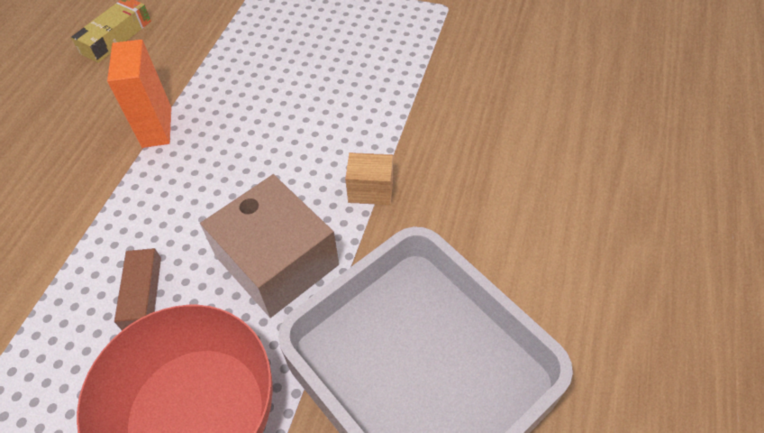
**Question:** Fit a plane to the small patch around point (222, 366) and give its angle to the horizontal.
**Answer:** 0 degrees.

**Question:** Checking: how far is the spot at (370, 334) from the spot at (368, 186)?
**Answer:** 138 millimeters.

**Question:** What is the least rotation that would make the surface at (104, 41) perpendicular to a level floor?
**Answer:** 1 degree.

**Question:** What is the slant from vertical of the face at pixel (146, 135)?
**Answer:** 0 degrees.

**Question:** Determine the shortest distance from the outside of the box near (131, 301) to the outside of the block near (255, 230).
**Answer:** 48 millimeters.

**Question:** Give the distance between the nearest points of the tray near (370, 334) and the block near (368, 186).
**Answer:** 56 millimeters.

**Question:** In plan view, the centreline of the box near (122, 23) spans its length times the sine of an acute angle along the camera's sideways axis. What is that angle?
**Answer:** 33 degrees.

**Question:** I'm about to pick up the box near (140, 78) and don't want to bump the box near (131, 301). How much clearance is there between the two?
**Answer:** 136 millimeters.

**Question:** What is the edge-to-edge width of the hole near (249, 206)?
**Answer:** 17 millimeters.

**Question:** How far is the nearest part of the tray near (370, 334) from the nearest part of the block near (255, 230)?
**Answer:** 27 millimeters.

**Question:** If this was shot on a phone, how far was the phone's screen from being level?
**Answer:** 35 degrees.

